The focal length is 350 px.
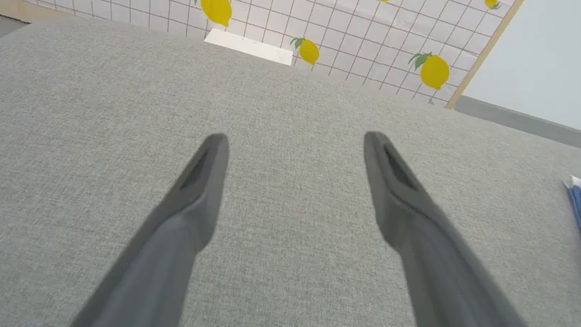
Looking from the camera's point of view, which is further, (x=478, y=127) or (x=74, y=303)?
(x=478, y=127)

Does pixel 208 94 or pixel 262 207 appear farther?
pixel 208 94

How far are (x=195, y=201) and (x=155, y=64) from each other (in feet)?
0.891

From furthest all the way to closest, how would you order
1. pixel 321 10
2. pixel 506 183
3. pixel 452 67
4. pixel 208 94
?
1. pixel 452 67
2. pixel 321 10
3. pixel 506 183
4. pixel 208 94

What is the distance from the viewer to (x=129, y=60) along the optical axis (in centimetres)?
30.8

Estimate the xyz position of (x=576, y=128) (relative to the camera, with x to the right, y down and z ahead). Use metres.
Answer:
(0.991, -0.120, 1.184)

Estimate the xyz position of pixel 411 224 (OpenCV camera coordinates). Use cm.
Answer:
(2.6, 1.3, 7.7)

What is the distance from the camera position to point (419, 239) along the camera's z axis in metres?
0.074

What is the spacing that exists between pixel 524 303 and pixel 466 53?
0.767 m

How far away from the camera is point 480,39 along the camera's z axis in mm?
812

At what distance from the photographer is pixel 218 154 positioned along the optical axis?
98 mm

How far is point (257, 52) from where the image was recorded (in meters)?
0.811

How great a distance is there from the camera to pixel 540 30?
95.7 centimetres

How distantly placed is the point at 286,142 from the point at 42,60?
0.746 ft

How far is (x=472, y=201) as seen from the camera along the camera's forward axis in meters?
0.286

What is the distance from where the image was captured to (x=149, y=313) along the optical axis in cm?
6.4

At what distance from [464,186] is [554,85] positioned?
42.36 inches

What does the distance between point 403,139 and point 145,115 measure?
0.227 meters

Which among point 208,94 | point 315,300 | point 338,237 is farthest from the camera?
point 208,94

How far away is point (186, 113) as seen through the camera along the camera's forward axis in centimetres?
27.1

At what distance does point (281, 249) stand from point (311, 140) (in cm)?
10.6

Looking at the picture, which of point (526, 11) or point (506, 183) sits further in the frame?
point (526, 11)

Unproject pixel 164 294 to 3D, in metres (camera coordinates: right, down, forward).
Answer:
(-0.024, 0.025, 0.069)
